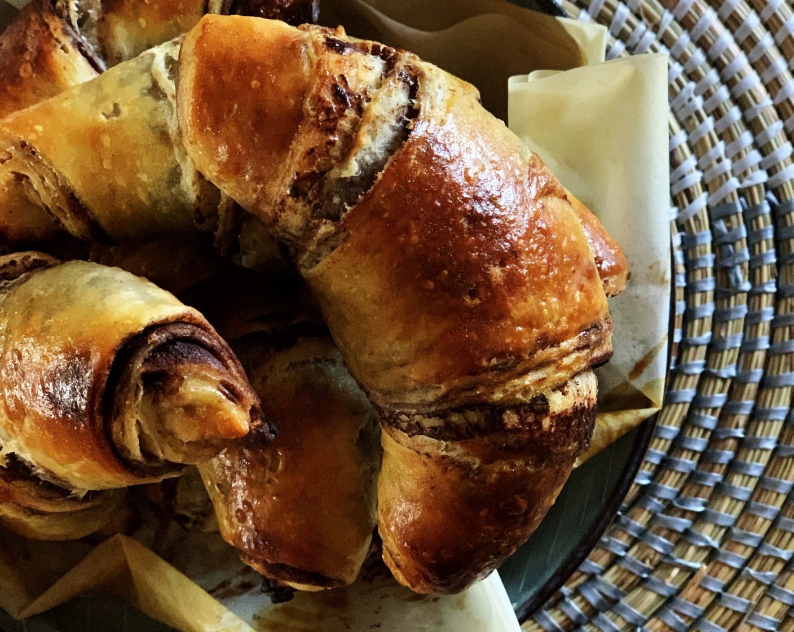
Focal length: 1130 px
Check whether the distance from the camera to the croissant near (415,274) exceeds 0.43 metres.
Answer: No.
